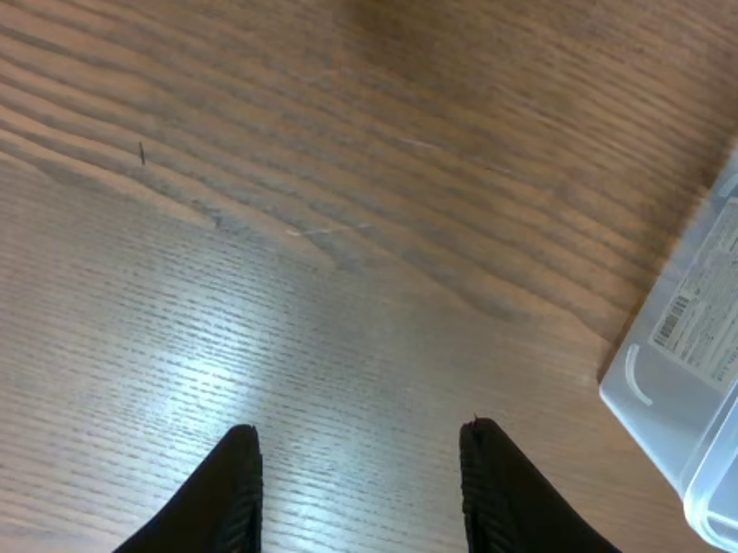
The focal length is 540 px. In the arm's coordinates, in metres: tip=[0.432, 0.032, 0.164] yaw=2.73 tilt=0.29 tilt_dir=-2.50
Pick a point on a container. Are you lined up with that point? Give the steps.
Container: at (709, 411)
Where the gripper would land: (334, 254)
Error right in the picture ~ 0.144 m
Error up in the picture ~ -0.050 m
Picture right, in the arm's axes = (cos(yaw), sin(yaw)) = (cos(2.73), sin(2.73)) = (-0.916, 0.400)
Picture up, in the arm's axes = (-sin(yaw), cos(yaw)) = (-0.400, -0.916)
Move = error right * picture right + error up * picture up = 0.144 * (-0.916, 0.400) + (-0.050) * (-0.400, -0.916) = (-0.112, 0.103) m
Goal = tip + move = (0.432, 0.032) + (-0.112, 0.103) = (0.320, 0.135) m
Distance to move = sqrt((-0.112)**2 + 0.103**2) = 0.152 m
Lined up (within 0.02 m)? 0.152 >= 0.02, so no
